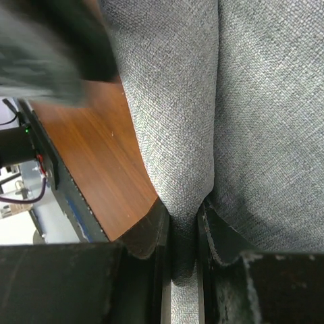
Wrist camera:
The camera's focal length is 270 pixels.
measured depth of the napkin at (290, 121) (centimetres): 9.4
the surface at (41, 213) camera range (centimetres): 75.1
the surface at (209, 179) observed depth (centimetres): 12.3
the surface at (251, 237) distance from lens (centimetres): 12.5
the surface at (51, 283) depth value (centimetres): 3.2
